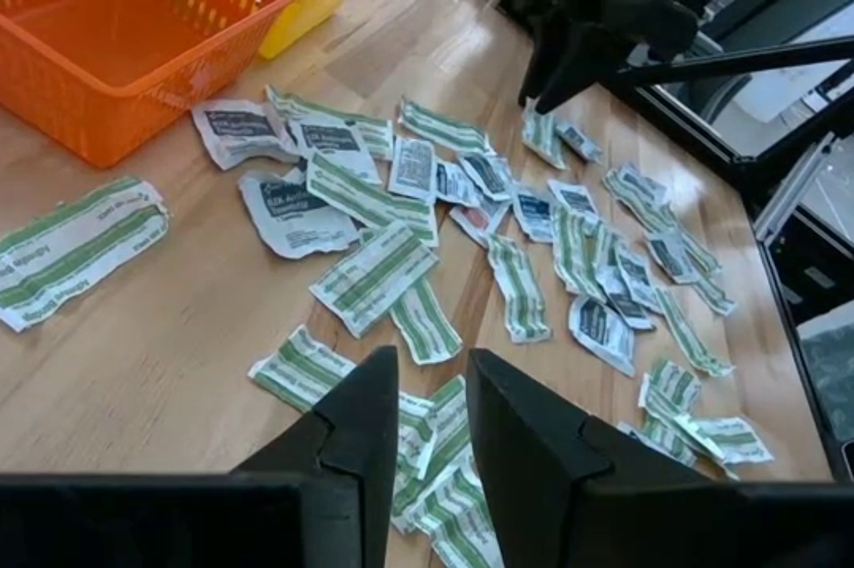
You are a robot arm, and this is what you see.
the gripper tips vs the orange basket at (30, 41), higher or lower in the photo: lower
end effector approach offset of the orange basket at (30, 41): 103 mm
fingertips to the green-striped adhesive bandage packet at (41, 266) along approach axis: 91 mm
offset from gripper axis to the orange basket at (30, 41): left: 137 mm, then up: 77 mm
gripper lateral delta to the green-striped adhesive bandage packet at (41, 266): left: 144 mm
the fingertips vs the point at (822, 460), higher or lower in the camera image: higher
